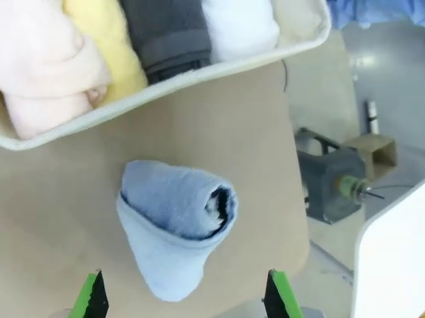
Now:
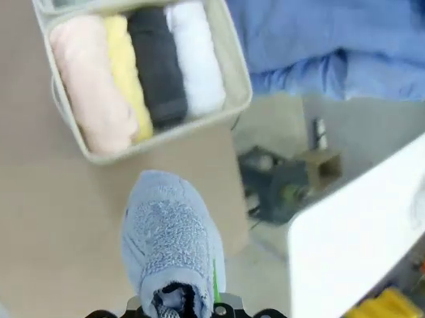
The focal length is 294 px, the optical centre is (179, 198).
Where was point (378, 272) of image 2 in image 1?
out of view
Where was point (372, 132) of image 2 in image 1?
out of view
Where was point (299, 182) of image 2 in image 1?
[357, 173]
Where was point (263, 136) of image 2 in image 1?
[310, 117]
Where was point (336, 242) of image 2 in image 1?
[407, 255]
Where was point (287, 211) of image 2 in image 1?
[341, 207]
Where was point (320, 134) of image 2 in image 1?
[372, 118]
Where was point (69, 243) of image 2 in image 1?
[32, 274]
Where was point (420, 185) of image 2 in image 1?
out of view
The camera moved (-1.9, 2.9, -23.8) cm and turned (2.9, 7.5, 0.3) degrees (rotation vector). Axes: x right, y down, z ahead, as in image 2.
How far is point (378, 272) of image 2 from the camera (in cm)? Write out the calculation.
Match in image 1: out of view, so can't triangulate
Estimated depth ≈ 110.7 cm
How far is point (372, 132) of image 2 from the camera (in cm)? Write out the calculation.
Match in image 1: out of view, so can't triangulate
Estimated depth ≈ 215.7 cm
